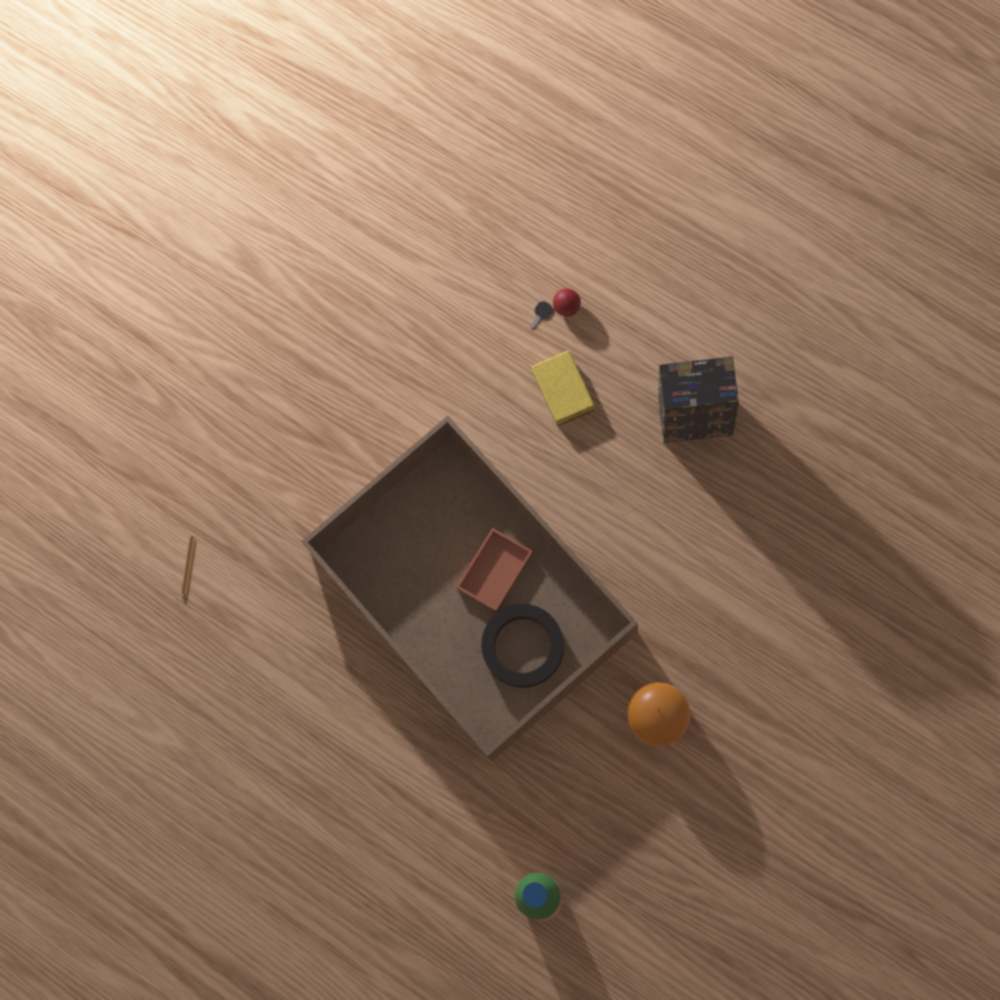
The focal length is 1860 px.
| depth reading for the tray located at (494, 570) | 2.51m |
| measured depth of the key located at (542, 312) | 2.60m |
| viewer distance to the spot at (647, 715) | 2.39m |
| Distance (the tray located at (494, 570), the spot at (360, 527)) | 0.20m |
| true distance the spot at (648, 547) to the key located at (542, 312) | 0.37m |
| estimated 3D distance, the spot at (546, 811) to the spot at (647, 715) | 0.19m |
